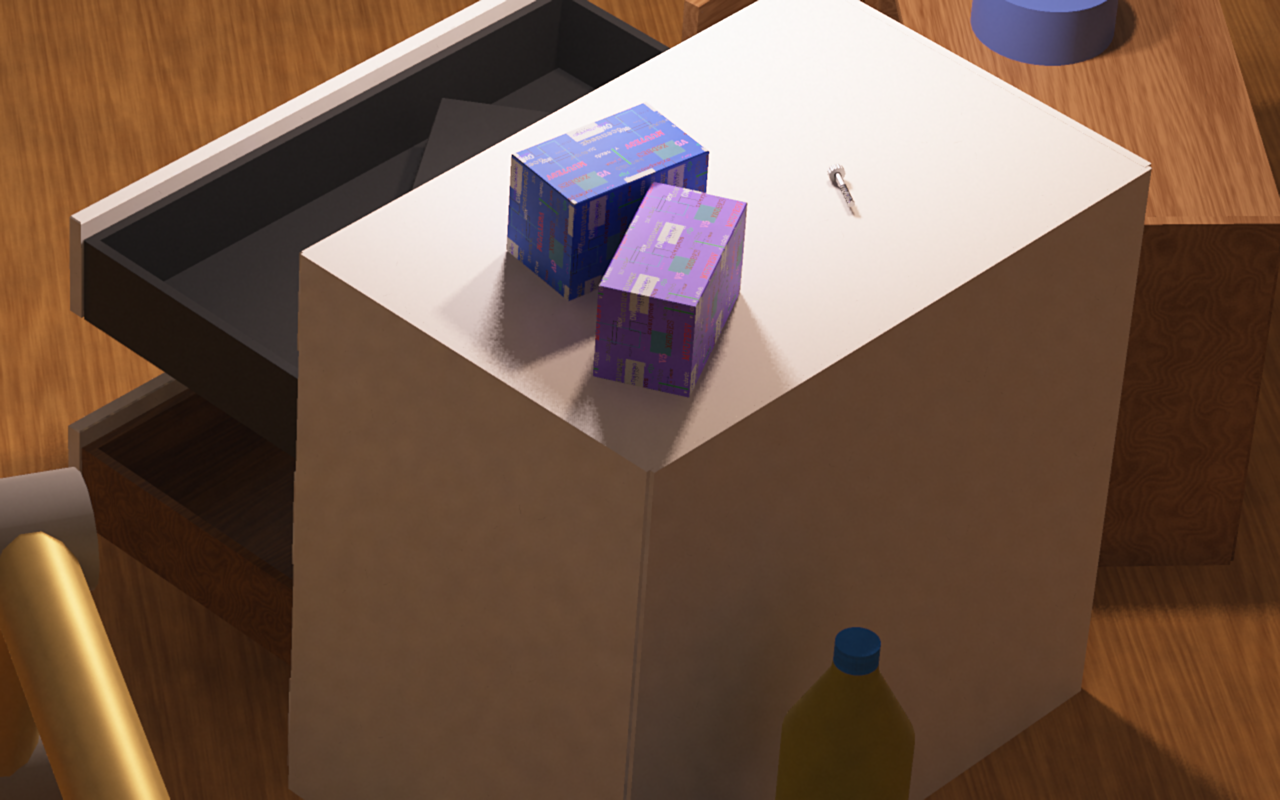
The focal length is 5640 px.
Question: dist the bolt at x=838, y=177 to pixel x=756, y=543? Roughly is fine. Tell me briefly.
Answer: ~0.3 m

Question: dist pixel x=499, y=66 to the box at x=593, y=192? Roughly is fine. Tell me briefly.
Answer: ~0.5 m

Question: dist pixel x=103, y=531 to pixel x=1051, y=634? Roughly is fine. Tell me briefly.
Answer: ~0.7 m

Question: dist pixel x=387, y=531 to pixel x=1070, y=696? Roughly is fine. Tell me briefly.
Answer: ~0.6 m

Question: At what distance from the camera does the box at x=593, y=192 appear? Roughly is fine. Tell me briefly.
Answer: Roughly 3.6 m from the viewpoint.

